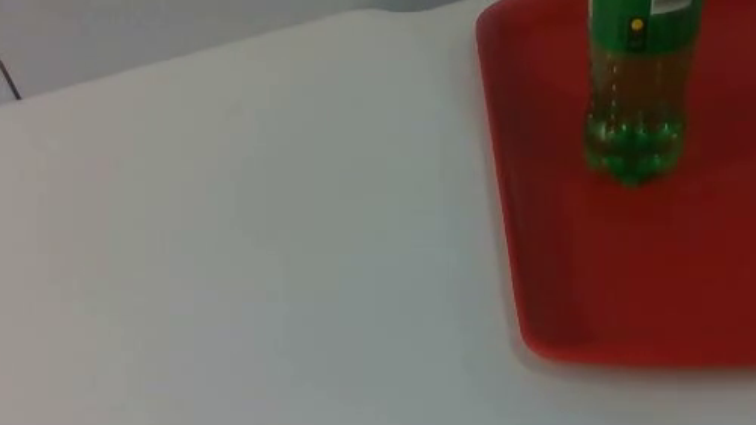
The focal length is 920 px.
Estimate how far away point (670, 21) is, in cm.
49.3
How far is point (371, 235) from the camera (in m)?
0.571
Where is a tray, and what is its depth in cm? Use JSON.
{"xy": [731, 266], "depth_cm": 53.2}
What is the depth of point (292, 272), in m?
0.555
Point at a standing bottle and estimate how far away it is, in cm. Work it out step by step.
Position in the image: (638, 100)
Edges: (590, 73), (688, 75)
Size in the image = sqrt((688 - 590)^2 + (75 - 73)^2) = 98 px
Real size: about 5.6 cm
Depth = focal length * real size / size in the image = 920 * 5.6 / 98 = 52.6 cm
